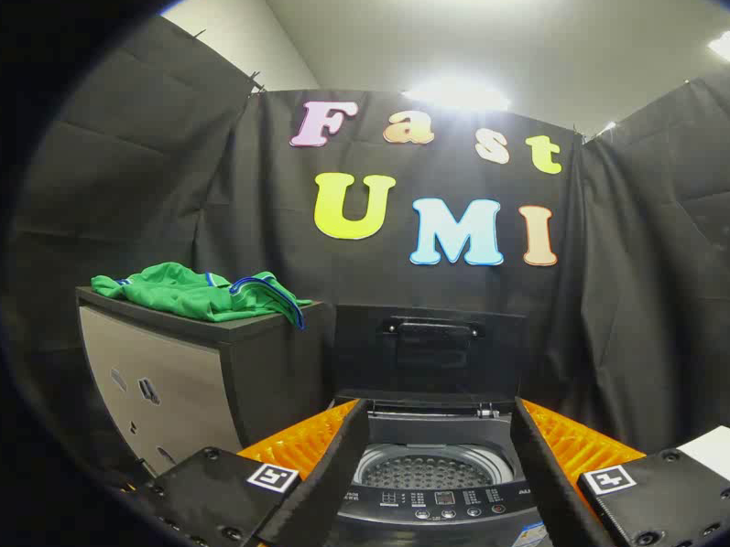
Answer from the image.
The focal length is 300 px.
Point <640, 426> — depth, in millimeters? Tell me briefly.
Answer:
Roughly 499 mm.
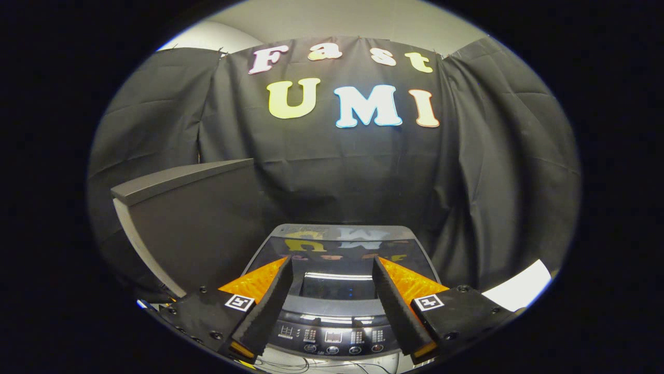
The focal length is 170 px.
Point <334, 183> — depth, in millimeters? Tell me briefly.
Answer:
Roughly 881 mm.
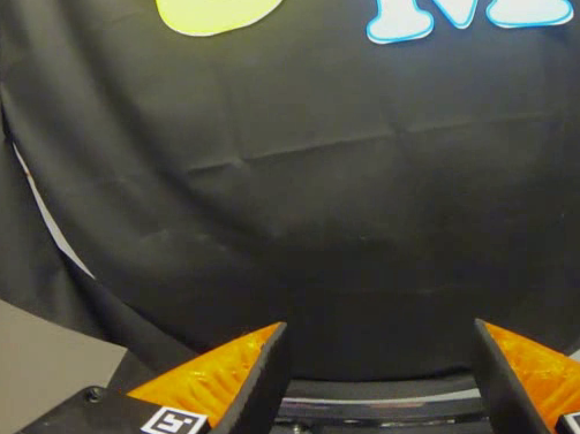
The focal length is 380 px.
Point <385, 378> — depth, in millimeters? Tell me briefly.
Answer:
Roughly 981 mm.
